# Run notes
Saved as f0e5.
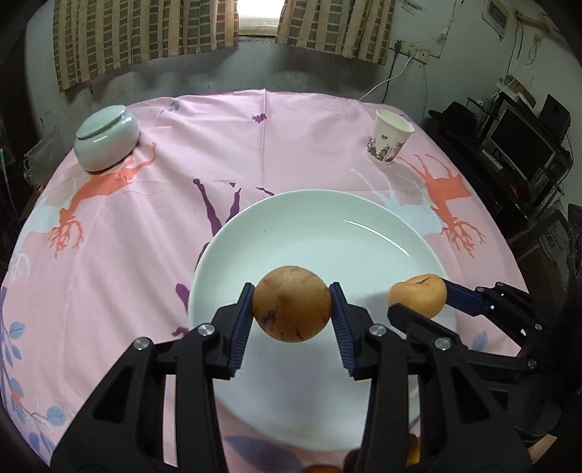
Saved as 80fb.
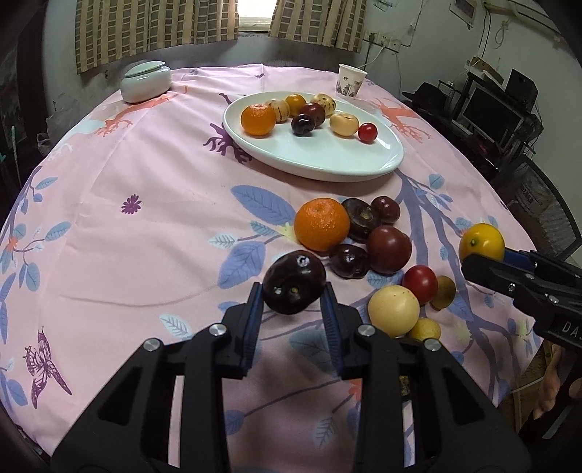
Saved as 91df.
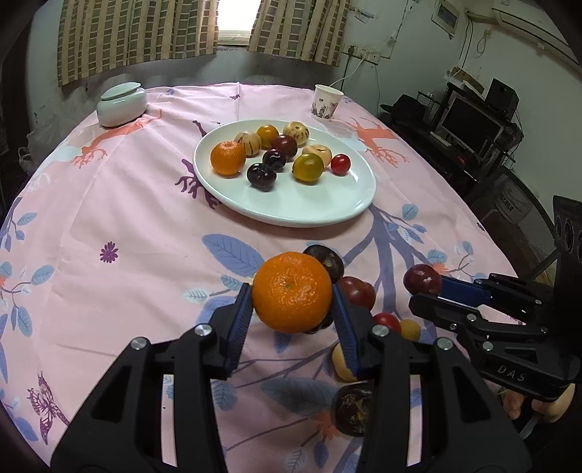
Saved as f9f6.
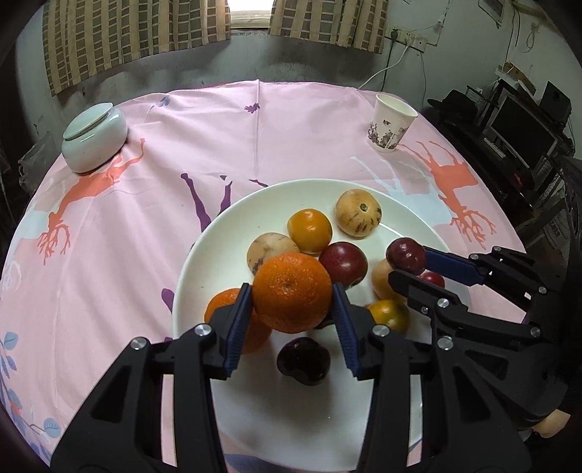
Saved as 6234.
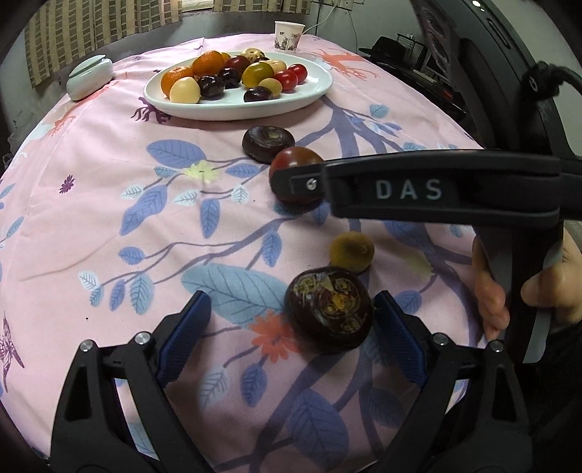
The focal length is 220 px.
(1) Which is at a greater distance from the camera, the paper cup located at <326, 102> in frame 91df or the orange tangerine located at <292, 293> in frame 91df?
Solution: paper cup
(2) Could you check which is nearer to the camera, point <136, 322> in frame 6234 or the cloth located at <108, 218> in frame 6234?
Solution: point <136, 322> in frame 6234
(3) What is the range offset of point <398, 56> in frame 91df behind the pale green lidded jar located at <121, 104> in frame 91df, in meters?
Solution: 0.646
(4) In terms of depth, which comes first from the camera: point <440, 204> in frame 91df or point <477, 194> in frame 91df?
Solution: point <440, 204> in frame 91df
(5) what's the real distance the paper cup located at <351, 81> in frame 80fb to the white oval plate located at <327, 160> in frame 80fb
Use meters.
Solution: 0.333
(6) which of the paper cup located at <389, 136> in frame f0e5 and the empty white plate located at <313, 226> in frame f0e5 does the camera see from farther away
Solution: paper cup
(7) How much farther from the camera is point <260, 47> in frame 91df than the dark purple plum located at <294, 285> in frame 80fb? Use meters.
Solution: 0.669
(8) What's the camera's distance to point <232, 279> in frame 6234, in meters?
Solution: 0.123
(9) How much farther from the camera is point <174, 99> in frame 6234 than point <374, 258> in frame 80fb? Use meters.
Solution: 0.029
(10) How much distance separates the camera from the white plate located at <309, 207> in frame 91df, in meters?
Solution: 0.273
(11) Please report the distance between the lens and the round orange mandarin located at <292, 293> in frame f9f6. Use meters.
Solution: 0.106
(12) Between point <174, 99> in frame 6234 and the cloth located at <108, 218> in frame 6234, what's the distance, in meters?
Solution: 0.153
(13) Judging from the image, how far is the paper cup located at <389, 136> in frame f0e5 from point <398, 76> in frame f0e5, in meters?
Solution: 0.893
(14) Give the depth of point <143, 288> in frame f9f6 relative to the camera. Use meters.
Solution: 0.168
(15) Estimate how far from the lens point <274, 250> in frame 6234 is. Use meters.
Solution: 0.137
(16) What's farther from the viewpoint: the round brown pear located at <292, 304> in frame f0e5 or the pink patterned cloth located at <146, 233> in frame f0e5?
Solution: pink patterned cloth
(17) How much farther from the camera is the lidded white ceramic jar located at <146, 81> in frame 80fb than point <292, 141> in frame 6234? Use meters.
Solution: 0.168
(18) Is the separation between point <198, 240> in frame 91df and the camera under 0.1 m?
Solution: nope
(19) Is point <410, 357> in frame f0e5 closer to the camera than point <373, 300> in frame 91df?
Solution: yep
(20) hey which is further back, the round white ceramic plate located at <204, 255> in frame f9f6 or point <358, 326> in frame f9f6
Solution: round white ceramic plate located at <204, 255> in frame f9f6
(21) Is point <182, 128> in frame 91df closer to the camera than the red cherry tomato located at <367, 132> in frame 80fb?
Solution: nope
